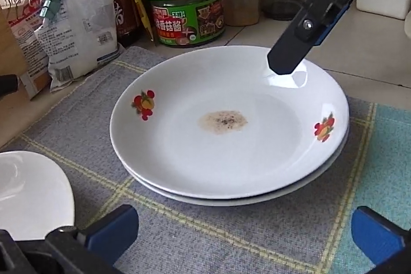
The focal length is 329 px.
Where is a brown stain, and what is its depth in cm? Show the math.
Location: (225, 121)
Opposite edges: (200, 126), (245, 117)
Size in the image = √((245 - 200)² + (126 - 117)²) = 46 px
True size ≈ 3.8 cm
Distance = focal length · true size / size in the image = 329 · 3.8 / 46 = 27.2 cm
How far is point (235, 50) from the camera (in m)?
0.309
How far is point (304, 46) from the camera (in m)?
0.185
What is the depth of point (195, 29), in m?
0.395
